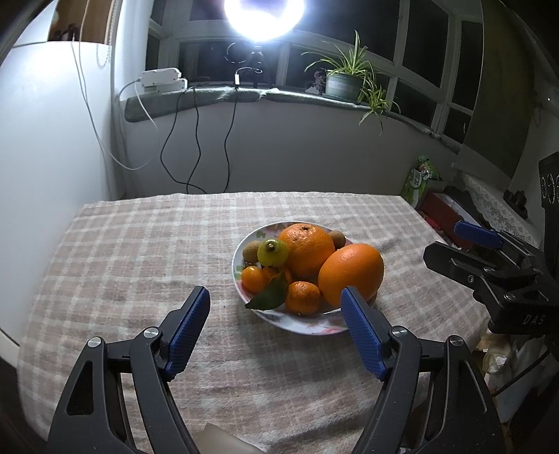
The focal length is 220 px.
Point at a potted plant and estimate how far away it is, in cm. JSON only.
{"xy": [344, 81], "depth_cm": 59.3}
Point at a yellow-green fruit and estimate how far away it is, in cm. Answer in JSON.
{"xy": [273, 251], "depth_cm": 22.3}
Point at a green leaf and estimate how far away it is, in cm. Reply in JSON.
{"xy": [269, 297], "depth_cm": 20.1}
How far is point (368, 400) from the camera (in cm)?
15.4
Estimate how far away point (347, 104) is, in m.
0.607
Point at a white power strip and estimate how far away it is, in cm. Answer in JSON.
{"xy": [162, 79], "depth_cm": 45.2}
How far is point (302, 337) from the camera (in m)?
0.212
